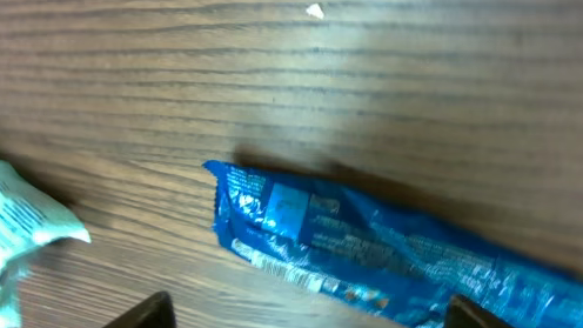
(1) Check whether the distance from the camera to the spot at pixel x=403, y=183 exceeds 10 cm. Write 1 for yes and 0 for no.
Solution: 1
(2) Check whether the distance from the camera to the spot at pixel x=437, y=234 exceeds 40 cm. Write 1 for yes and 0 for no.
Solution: 0
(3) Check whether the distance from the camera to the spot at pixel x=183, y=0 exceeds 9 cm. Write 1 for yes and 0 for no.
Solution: 1
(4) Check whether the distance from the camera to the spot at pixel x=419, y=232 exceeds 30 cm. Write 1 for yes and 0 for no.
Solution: 0
